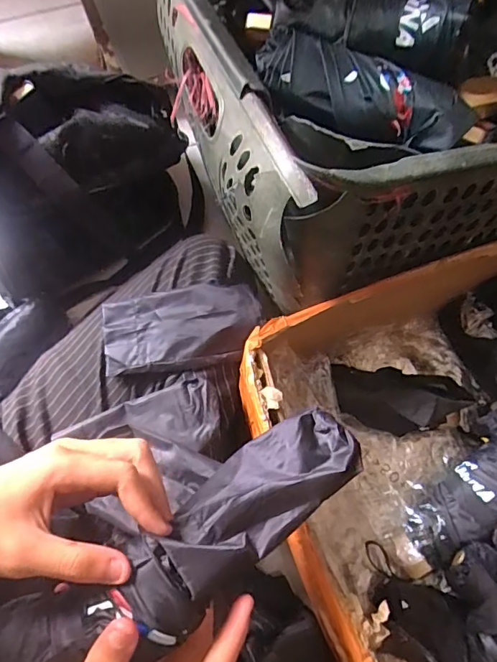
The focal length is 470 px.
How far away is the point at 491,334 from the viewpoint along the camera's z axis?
54.3 cm

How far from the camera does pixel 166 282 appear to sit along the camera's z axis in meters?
0.504

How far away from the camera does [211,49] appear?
352 millimetres

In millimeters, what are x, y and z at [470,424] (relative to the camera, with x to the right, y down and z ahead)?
(264, 111, 560)

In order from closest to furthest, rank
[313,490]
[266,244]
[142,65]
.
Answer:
[313,490]
[266,244]
[142,65]

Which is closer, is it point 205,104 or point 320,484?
point 320,484

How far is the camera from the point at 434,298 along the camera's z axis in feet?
1.770

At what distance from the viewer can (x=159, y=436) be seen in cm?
43.8

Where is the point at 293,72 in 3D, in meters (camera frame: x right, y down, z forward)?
(0.032, -0.183, 0.333)

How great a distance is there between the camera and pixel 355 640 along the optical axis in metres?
0.330

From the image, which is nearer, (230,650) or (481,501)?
(230,650)

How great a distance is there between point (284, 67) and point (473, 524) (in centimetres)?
44.4

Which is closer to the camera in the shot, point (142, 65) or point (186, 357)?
point (186, 357)

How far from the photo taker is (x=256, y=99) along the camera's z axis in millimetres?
333

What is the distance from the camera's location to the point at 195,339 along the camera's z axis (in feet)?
1.520

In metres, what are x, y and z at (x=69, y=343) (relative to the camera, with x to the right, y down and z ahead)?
(-0.189, 0.013, 0.497)

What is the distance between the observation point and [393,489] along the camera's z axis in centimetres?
49.6

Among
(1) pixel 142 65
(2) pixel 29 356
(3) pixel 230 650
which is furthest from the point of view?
(1) pixel 142 65

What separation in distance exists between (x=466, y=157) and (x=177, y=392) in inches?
11.97

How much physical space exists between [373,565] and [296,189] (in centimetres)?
40.6

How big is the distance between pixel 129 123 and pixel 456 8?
1.087 feet

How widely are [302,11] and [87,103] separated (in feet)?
0.896

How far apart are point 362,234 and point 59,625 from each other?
1.134 feet
